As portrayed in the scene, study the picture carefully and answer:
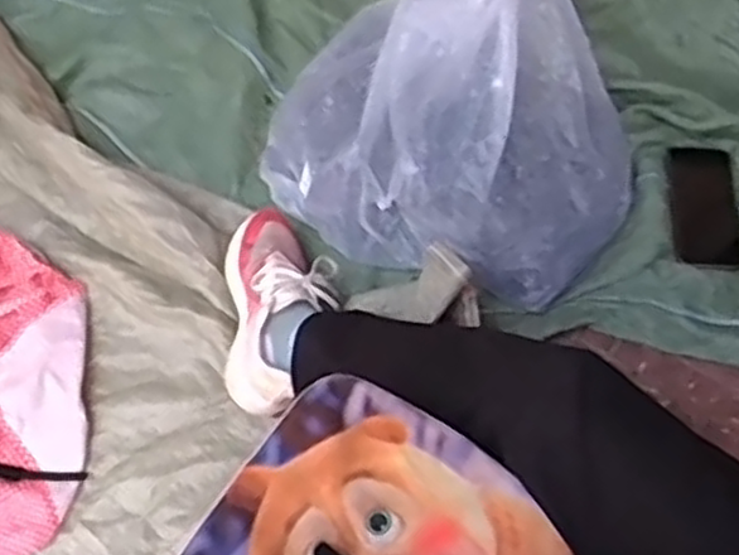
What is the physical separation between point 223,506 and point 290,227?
43.8 cm

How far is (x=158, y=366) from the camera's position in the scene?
1026 mm

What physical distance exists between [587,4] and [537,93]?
0.980ft

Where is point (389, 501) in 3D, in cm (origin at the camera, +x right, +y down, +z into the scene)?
(1.5, 17.5, 67.5)

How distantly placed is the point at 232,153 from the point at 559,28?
44.3 cm

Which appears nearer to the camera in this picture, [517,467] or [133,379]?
[517,467]

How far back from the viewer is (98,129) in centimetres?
119.9

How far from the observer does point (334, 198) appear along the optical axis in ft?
3.252

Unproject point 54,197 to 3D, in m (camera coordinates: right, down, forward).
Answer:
(-0.403, -0.102, 1.134)

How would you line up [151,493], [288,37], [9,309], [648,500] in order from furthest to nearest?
[288,37]
[9,309]
[151,493]
[648,500]

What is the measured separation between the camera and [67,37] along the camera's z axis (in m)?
1.283

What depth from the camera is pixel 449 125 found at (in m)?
0.940

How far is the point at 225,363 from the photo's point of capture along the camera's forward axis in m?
1.008

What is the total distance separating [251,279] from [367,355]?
0.614 ft

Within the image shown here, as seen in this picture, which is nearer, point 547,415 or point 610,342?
point 547,415

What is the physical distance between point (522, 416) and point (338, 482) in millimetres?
154

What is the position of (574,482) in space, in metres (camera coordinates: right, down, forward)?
(0.150, 0.150, 0.630)

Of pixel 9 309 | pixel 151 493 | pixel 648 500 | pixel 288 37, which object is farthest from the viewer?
pixel 288 37

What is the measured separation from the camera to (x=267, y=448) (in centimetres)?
70.9

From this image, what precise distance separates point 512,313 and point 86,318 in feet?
1.664

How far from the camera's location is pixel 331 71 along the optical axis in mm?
1075

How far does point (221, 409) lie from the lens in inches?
39.15

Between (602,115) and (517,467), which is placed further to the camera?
(602,115)
